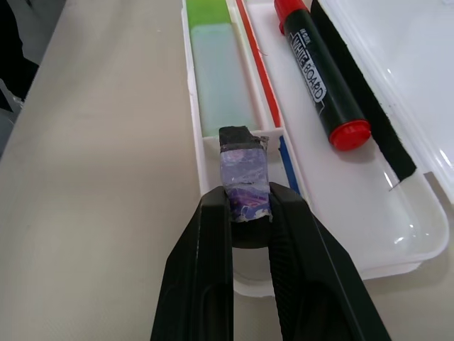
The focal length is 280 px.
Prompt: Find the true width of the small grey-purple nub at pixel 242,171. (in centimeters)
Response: 1.5 cm.

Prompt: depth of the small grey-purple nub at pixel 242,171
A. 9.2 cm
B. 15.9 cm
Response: A

